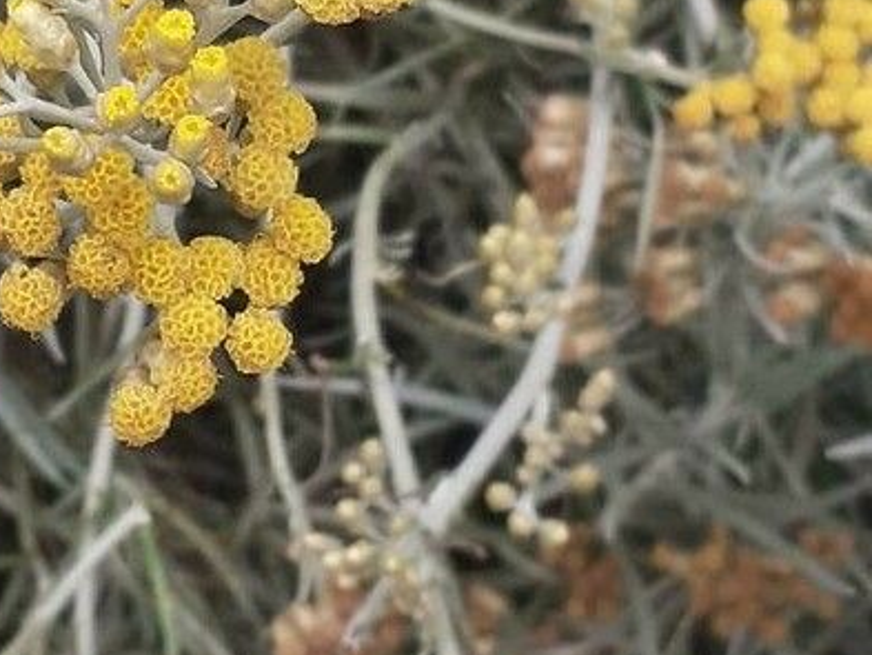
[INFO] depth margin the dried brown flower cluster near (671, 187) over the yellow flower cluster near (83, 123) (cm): 6
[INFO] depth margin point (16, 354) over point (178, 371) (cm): 8
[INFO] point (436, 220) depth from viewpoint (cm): 23
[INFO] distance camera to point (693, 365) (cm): 22
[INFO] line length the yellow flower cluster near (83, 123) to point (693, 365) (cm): 9
